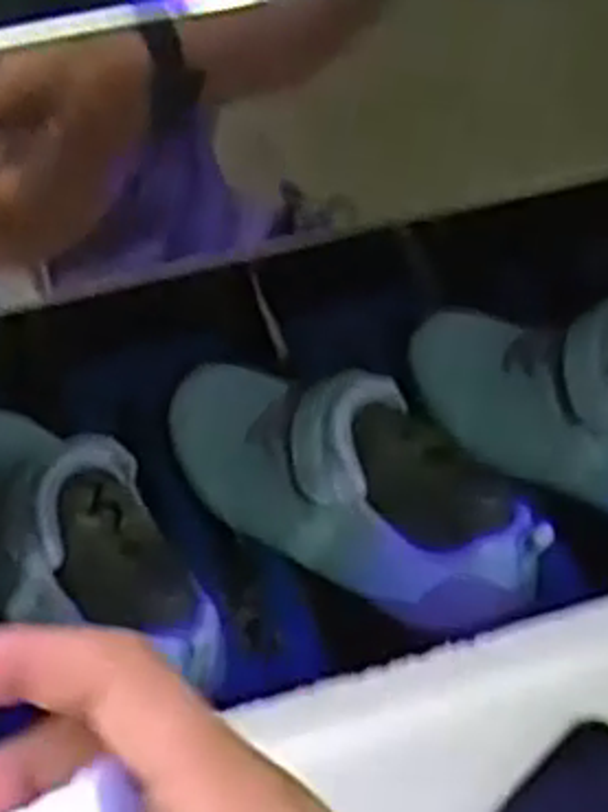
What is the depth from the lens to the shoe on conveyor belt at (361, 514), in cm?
65.3
